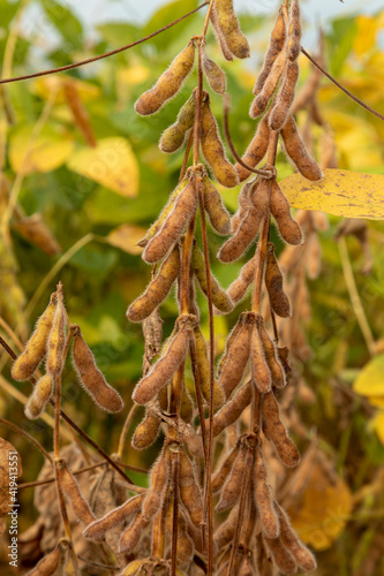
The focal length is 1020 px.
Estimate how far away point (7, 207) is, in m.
0.734
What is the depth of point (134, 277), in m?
0.861
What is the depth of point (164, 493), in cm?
44.8
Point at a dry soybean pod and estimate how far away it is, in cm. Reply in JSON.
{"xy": [264, 498], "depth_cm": 46.3}
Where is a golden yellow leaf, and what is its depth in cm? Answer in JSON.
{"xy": [322, 509], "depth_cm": 75.8}
